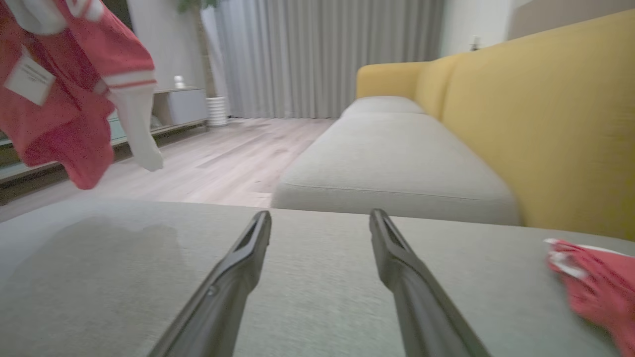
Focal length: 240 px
Between the spot at (130, 219) and the spot at (205, 30), the one that comes first in depth is the spot at (130, 219).
Between the spot at (540, 101) and the spot at (180, 22), the one that lies farther from the camera is the spot at (180, 22).
Taking depth into account, the spot at (205, 30) and the spot at (130, 219) are 342.9 centimetres apart.
Between the spot at (334, 337) and the spot at (326, 161), the one lying at greater depth is the spot at (326, 161).
The spot at (150, 307) has a depth from the camera of 21.0 centimetres.
